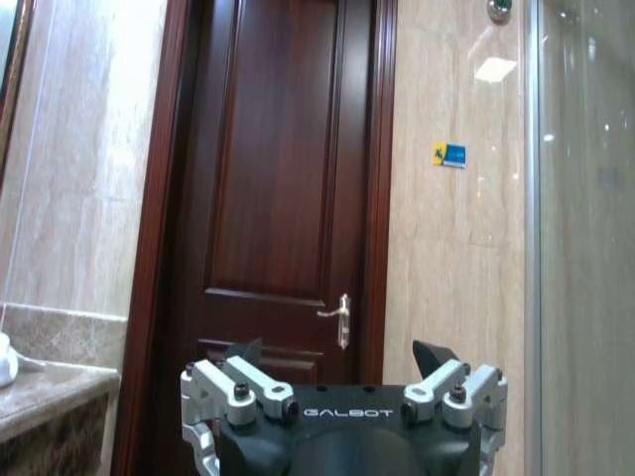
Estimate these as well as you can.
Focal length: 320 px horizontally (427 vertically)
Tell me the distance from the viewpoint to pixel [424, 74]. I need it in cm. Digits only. 119
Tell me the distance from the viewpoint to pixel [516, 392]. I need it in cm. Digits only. 107
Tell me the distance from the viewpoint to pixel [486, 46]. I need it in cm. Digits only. 121
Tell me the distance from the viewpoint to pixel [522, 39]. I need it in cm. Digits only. 123
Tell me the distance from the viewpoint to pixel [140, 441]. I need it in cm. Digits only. 102
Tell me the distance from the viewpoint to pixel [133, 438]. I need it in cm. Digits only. 99
